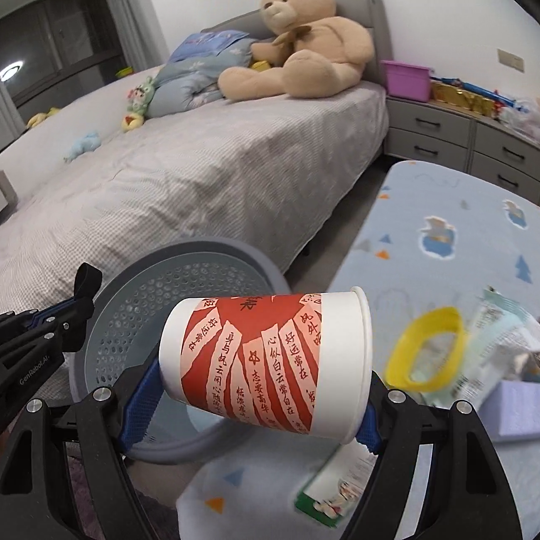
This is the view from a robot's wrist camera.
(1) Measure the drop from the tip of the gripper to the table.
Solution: 93 mm.
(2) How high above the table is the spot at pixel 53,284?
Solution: 49 mm.
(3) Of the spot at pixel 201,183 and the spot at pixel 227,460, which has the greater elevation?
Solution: The spot at pixel 201,183.
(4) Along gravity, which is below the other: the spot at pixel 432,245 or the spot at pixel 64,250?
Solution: The spot at pixel 432,245.
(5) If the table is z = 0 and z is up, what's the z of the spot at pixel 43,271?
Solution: 65 mm.
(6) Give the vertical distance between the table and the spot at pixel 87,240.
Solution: 56 mm.
